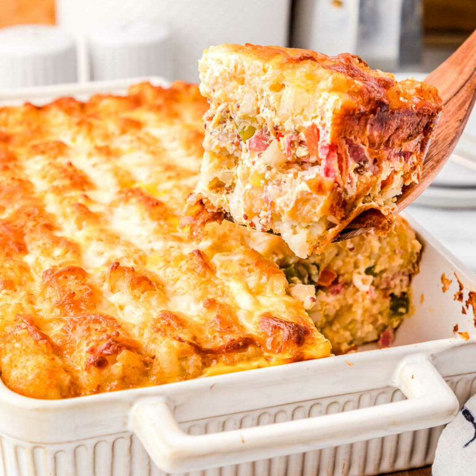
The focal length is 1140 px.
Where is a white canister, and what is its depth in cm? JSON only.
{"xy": [129, 51], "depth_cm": 84.0}
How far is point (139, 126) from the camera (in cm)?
63.3
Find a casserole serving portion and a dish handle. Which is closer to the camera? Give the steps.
Casserole serving portion: at (307, 141), depth ≈ 44.3 cm
Dish handle: at (299, 431), depth ≈ 39.6 cm
Depths: 39.6 < 44.3
Answer: dish handle
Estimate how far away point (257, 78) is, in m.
0.46
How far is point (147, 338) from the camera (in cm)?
44.1
